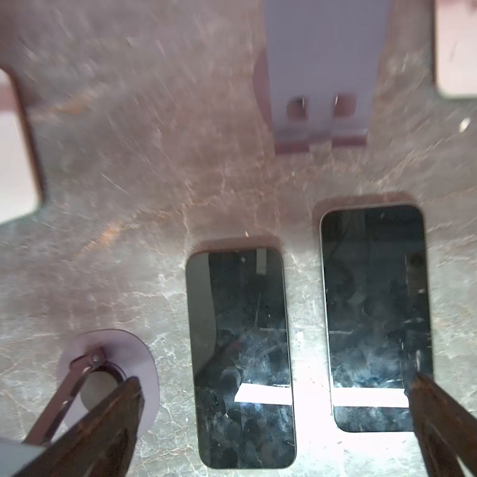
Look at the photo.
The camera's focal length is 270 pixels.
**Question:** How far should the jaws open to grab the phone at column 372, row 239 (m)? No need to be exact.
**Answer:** 0.07 m

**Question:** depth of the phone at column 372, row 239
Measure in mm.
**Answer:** 184 mm

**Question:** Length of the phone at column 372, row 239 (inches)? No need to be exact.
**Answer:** 6 in

